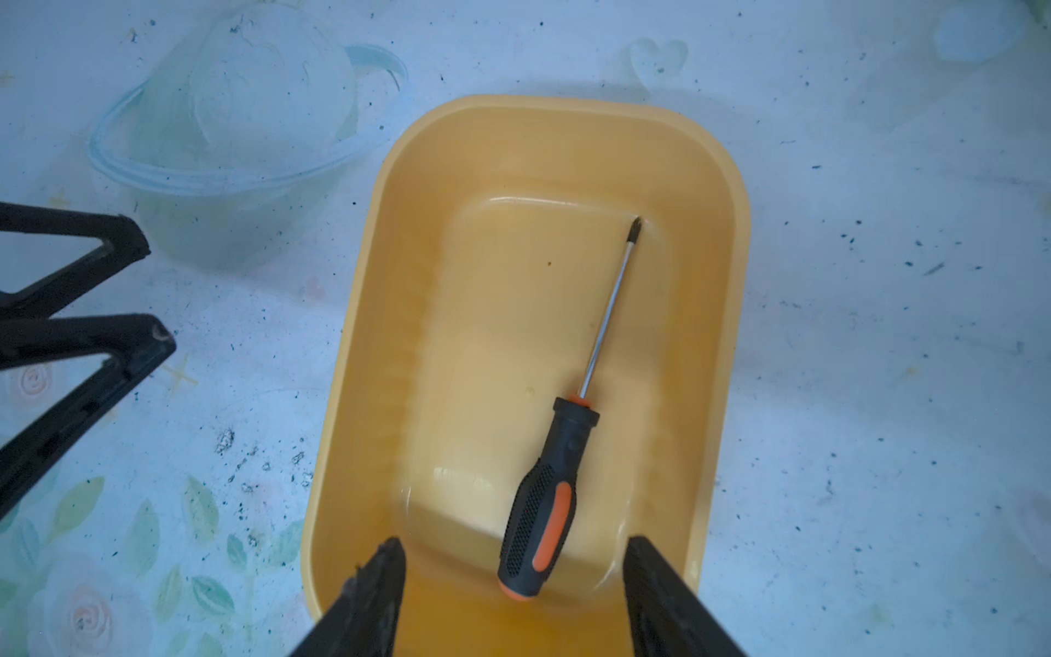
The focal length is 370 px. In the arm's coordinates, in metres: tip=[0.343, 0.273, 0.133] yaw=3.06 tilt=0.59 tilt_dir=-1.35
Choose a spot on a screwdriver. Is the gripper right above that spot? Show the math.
Screwdriver: at (545, 498)
Where the gripper would land: (550, 462)
Gap right in the image ≈ -0.003 m
Gap up in the image ≈ -0.016 m
Image right, in the arm's axes = (cos(yaw), sin(yaw)) = (cos(3.06), sin(3.06)) = (-0.997, 0.082)
Image up, in the arm's axes = (-sin(yaw), cos(yaw)) = (-0.082, -0.997)
Move = gap right × image right + gap up × image up = -0.003 × (-0.997, 0.082) + (-0.016) × (-0.082, -0.997) = (0.004, 0.016) m
New position = tip + move = (0.343, 0.273) + (0.004, 0.016) = (0.347, 0.289) m
Length of the move = √(0.004² + 0.016²) = 0.016 m
Lined up (within 0.02 m)? 0.016 < 0.02, so yes
